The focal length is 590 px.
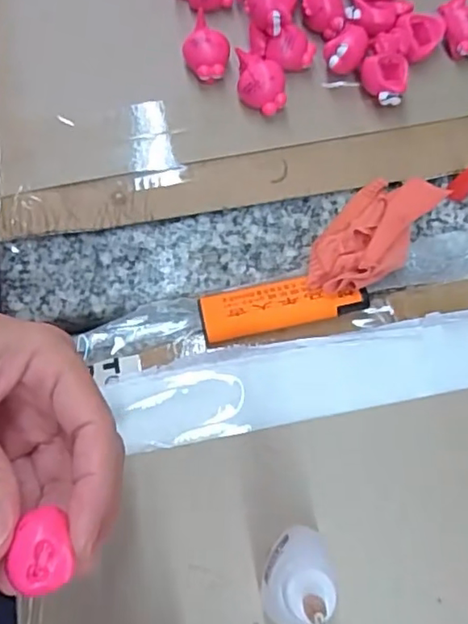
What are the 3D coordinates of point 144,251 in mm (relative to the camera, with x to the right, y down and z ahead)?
(-47, -33, 304)

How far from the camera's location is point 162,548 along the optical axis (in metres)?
0.266

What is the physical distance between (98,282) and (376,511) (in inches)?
6.61

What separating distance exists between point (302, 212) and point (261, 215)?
0.073ft

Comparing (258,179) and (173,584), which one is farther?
(258,179)

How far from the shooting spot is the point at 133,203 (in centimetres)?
30.5

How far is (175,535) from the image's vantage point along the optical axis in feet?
0.879

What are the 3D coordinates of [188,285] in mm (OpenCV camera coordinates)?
(-24, -15, 300)

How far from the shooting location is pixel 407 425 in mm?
282

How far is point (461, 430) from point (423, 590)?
0.226 feet

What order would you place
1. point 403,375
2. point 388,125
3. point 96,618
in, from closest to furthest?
point 96,618 → point 403,375 → point 388,125

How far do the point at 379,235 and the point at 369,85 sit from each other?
3.44 inches

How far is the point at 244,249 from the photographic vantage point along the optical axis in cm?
30.7

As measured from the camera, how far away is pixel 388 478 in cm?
27.7

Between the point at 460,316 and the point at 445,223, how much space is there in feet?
0.173

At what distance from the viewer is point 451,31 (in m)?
0.319

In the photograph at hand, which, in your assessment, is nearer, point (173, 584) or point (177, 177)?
point (173, 584)

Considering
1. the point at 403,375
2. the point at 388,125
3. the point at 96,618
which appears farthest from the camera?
the point at 388,125

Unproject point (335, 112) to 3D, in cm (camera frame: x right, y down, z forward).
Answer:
(5.6, -11.3, 32.4)

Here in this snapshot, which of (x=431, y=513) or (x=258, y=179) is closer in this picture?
(x=431, y=513)

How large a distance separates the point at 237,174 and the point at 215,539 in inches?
6.96

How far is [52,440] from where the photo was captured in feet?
0.798

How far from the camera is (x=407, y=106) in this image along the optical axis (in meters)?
0.323
